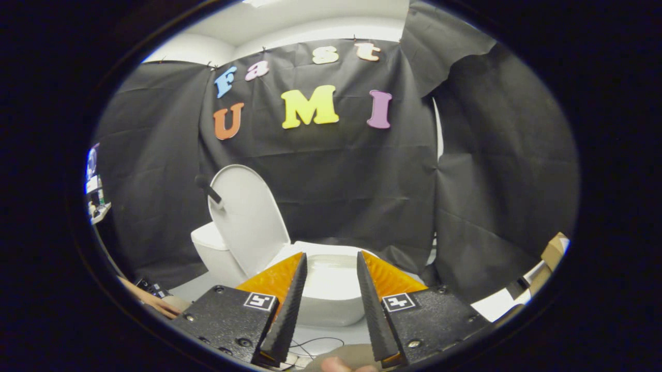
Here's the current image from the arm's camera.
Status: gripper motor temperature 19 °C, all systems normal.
Less than 300 cm between the lens and the point at (380,170)? Yes.
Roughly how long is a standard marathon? A marathon is about 42.2 kilometres long.
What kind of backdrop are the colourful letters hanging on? Black fabric-like sheeting
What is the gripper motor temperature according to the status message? 19 °C
Estimate how far from the lens the point at (256,86) is. Round it. ~98 cm.
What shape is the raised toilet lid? Oval
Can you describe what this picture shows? A fisheye view shows a two-jawed gripper in front of a white toilet with its lid up, with colourful letters spelling "Fast UMI" on a black backdrop behind it.
